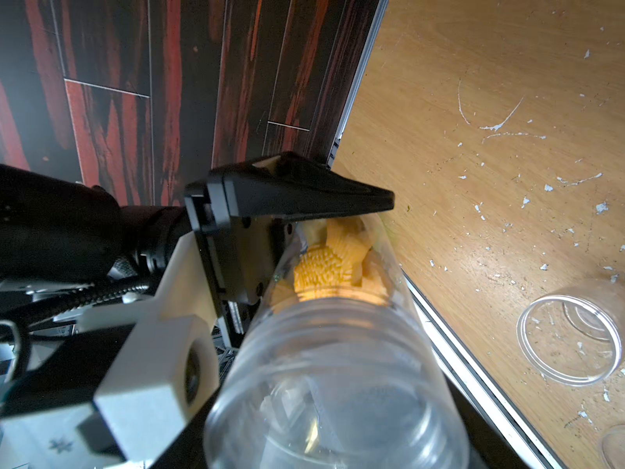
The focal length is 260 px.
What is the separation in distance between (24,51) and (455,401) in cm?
64.7

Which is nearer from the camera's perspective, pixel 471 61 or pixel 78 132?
pixel 471 61

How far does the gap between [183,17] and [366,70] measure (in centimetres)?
34.1

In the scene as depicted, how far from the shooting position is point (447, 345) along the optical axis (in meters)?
0.402

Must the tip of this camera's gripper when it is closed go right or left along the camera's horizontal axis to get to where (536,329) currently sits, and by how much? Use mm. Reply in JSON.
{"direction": "right", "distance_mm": 265}

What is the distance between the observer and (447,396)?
0.208 ft

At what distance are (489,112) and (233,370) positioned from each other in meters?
0.417

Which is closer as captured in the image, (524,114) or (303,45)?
(524,114)

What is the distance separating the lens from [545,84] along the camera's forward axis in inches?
11.16

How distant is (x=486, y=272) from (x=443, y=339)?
0.405ft

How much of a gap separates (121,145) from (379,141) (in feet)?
1.639

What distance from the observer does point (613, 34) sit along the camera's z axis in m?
0.236

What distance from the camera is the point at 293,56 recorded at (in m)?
0.553

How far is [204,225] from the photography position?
0.136 meters

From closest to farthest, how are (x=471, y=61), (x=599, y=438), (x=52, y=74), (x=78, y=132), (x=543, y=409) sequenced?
(x=599, y=438) < (x=543, y=409) < (x=471, y=61) < (x=52, y=74) < (x=78, y=132)

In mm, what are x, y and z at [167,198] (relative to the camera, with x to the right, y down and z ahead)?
(-329, -77, 623)

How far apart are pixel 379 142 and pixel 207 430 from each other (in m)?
0.523

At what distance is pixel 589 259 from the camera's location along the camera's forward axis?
0.258 m

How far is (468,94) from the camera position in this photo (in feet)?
1.183

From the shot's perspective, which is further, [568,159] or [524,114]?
[524,114]

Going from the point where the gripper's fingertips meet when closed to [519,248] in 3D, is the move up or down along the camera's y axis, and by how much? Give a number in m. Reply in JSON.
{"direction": "up", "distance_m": 0.034}

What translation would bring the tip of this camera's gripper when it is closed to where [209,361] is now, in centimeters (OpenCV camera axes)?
(-4.4, -0.8, 0.1)

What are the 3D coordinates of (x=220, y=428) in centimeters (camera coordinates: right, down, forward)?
(-2.1, 4.2, 6.3)

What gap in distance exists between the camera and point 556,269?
0.282 m

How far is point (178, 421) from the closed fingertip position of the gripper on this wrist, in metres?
0.048

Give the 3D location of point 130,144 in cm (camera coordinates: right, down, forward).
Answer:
(-35.2, -16.4, 53.5)

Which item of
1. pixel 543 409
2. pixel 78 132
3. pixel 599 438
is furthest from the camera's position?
pixel 78 132
